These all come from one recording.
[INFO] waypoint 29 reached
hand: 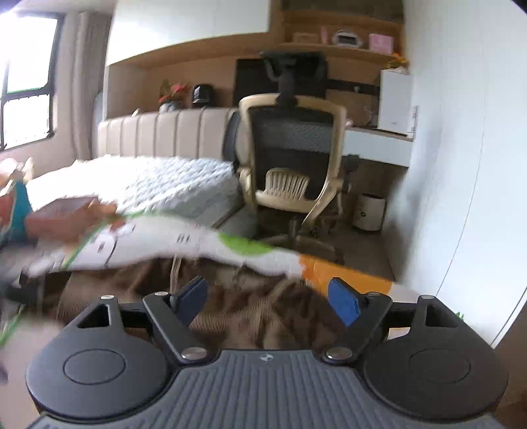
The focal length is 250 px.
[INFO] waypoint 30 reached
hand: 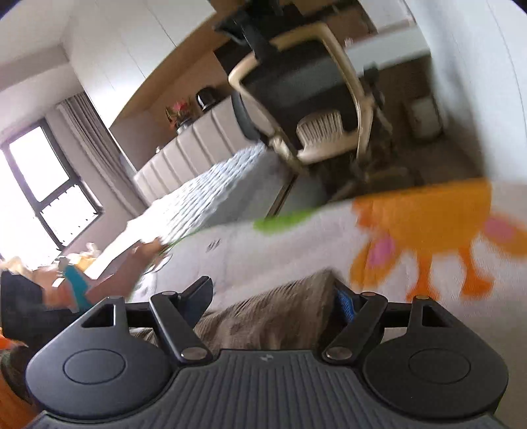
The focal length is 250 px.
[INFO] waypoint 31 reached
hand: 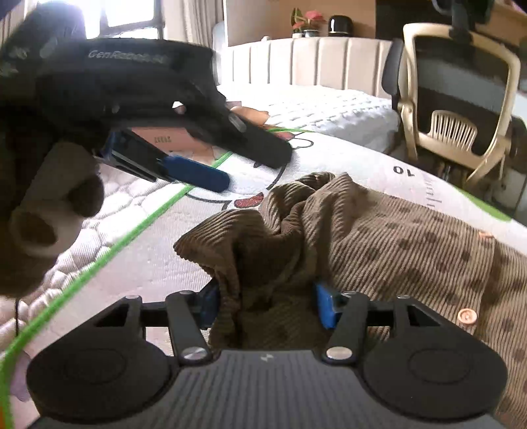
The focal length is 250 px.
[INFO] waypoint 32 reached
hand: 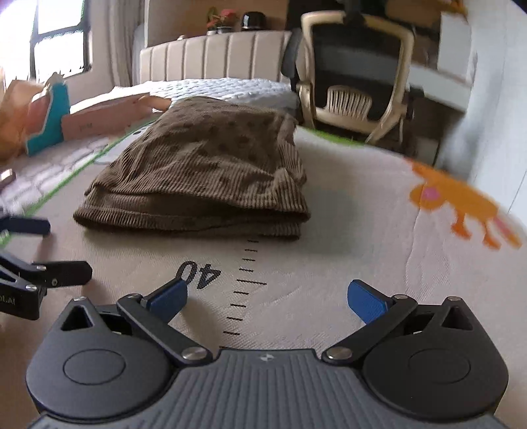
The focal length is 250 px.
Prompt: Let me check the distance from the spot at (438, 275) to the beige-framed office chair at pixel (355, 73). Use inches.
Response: roughly 39.4 inches

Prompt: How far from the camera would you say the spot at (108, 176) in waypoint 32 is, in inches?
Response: Close to 8.2 inches.

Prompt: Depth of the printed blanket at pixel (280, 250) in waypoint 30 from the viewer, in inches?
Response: About 12.4 inches from the camera.

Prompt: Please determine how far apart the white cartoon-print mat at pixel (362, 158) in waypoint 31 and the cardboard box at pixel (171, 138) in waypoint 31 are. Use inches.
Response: It's about 14.1 inches.

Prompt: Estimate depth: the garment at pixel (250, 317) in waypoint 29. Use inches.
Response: That's 11.6 inches.

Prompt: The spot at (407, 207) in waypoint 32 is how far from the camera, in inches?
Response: Its depth is about 8.8 inches.

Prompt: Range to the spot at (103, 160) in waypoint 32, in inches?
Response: 12.6 inches.

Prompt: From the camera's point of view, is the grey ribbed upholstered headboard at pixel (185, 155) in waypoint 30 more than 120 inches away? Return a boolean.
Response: false

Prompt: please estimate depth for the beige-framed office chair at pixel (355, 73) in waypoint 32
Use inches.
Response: It's 33.4 inches away.

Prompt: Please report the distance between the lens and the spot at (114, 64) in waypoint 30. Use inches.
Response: 53.6 inches or so.

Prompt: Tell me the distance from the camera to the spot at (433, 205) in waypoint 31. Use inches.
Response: The camera is 9.3 inches from the spot at (433, 205) in waypoint 31.

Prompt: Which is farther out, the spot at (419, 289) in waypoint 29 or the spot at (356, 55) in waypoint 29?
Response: The spot at (356, 55) in waypoint 29 sits farther back.

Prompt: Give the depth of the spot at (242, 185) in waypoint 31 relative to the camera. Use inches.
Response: About 12.2 inches from the camera.

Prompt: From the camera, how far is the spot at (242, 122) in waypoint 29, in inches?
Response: Its depth is about 41.5 inches.

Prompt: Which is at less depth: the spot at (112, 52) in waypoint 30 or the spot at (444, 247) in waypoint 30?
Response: That's the spot at (444, 247) in waypoint 30.

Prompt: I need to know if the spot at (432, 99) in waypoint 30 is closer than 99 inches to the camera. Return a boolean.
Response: true

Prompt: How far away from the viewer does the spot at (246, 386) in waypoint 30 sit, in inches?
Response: 1.8 inches or so.

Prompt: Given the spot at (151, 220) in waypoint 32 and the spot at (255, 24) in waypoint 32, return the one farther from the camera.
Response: That's the spot at (255, 24) in waypoint 32.

